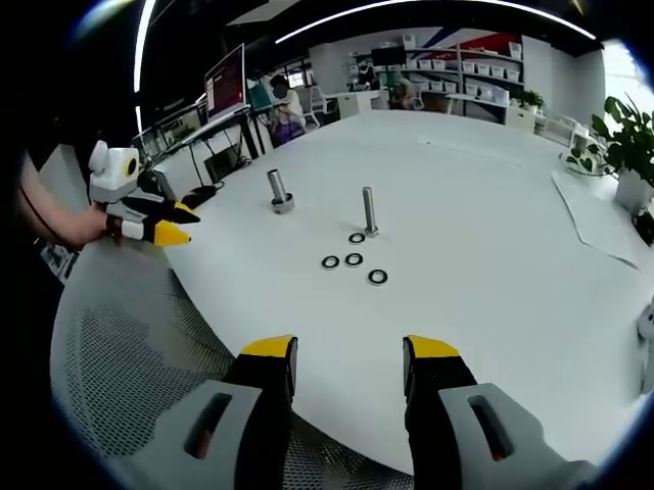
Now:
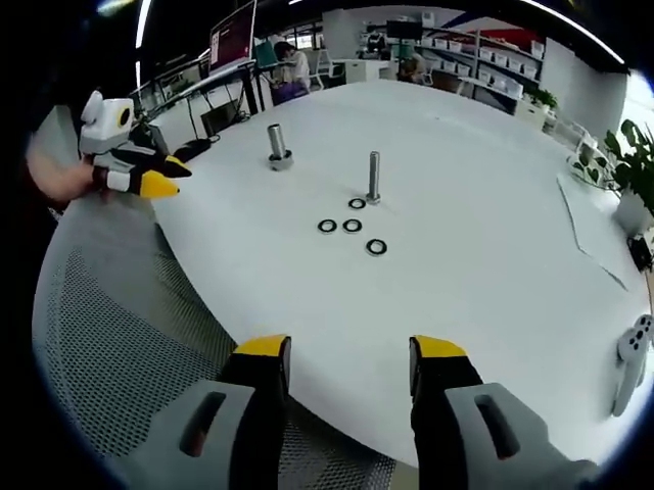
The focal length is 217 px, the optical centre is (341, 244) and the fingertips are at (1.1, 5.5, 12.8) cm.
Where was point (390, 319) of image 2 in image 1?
[394, 341]
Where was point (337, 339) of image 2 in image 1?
[343, 363]
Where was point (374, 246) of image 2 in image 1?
[375, 276]
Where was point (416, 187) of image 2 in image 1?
[411, 214]
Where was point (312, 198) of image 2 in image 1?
[313, 237]
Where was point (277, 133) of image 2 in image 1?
[276, 178]
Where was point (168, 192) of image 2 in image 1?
[180, 240]
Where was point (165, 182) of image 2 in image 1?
[177, 231]
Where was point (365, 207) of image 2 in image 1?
[364, 241]
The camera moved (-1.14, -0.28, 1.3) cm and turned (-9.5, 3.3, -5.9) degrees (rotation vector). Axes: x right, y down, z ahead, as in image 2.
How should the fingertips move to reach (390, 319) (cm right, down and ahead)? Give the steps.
Same point in image 1: (394, 341)
Lens distortion: small
Corrected for the turn = (394, 341) rotated by (9.5, -3.3, 5.9) degrees = (371, 304)
Disparity in x = 371 - 390 = -19 px
Pixels from centre = 371 - 341 = 30 px
Depth = (focal length * move right - pixels from centre * move ahead) / disparity = (217 * (-1.14) - 30 * 1.3) / (-19) = (-247.38 - 39) / (-19) = -286.38 / (-19) = 15.1 cm
Right of the camera ~ 3.7 cm
Down from the camera ~ 5.5 cm
Offset = (right, down, depth) - fingertips = (3.7, 5.5, 15.1) - (1.1, 5.5, 12.8) = (2.6, 0.0, 2.3) cm
Is that point where the fingertips would close? no
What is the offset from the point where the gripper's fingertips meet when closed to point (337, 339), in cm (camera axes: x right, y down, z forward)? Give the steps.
Same point in image 1: (343, 363)
Lens distortion: too large to triangulate
Depth ~ 15.0 cm
Right of the camera ~ -0.3 cm
Down from the camera ~ 7.1 cm
Offset = (right, down, depth) - fingertips = (-0.3, 7.1, 15.0) - (1.1, 5.5, 12.8) = (-1.4, 1.6, 2.2) cm
Is that point where the fingertips would close? no
